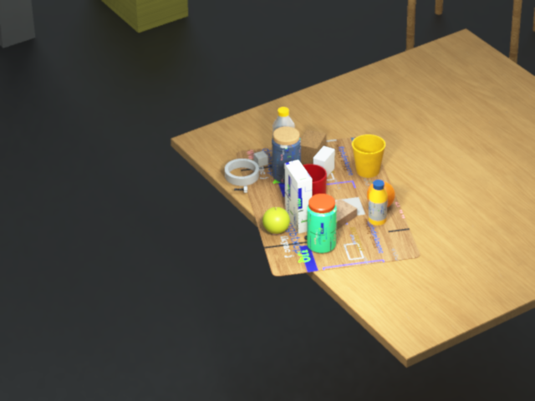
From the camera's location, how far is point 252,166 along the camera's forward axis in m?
4.782

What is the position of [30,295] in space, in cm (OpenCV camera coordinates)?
(-72.4, 29.0, 532.0)

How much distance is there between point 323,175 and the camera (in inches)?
183.62

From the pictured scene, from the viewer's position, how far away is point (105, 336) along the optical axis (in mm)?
5163

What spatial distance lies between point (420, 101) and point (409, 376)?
0.795m

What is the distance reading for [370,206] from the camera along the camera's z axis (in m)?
4.557

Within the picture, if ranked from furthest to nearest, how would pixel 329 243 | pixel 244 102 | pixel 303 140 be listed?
pixel 244 102
pixel 303 140
pixel 329 243

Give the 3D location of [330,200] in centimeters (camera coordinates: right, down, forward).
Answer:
(16.1, -0.1, 443.5)

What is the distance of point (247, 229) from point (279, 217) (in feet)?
3.456

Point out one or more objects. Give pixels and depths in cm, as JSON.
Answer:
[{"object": "block", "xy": [261, 159], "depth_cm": 478.5}, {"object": "jar", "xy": [284, 150], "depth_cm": 466.4}]

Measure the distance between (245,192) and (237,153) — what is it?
19.1cm

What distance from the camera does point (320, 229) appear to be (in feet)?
14.560

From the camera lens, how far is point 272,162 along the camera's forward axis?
4.720 meters

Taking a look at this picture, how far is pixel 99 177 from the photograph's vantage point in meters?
5.803

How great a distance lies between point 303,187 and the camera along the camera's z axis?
4.474m

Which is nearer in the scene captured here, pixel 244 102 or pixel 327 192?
pixel 327 192

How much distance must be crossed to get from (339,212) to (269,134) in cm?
44.6

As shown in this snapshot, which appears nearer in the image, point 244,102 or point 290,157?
point 290,157
